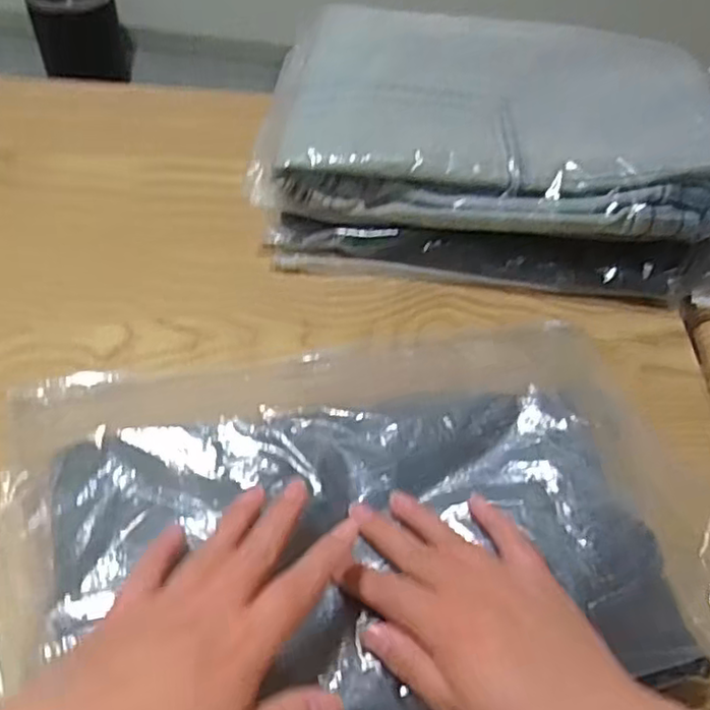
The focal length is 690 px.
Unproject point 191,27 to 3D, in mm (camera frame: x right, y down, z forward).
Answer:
(-460, -920, 1969)

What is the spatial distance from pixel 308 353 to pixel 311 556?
21.2cm

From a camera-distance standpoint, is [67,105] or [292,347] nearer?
[292,347]

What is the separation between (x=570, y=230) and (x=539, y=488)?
224mm

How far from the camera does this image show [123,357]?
0.48m

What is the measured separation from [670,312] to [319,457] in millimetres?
330

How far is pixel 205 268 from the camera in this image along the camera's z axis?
545 millimetres

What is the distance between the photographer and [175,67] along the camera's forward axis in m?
2.04

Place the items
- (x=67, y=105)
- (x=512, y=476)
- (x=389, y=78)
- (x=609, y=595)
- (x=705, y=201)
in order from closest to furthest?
(x=609, y=595) < (x=512, y=476) < (x=705, y=201) < (x=389, y=78) < (x=67, y=105)

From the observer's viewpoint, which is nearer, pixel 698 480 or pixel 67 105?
pixel 698 480

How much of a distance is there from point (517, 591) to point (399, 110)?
374 millimetres

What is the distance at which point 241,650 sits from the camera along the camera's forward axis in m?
0.26

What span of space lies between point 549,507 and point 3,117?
58.4cm

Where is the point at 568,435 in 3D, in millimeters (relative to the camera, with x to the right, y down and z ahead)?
(120, 46, 384)

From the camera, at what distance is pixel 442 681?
29.5 cm

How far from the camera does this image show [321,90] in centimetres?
54.9

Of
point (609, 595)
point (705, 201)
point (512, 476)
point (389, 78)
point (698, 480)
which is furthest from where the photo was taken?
point (389, 78)

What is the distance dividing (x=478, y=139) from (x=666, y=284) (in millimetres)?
185

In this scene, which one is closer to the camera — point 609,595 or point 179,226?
point 609,595

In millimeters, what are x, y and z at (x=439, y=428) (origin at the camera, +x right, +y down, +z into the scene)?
(48, 42, 389)

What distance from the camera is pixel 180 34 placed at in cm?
197.9

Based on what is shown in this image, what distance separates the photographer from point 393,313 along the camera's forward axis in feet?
1.70

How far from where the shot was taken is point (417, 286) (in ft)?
1.77
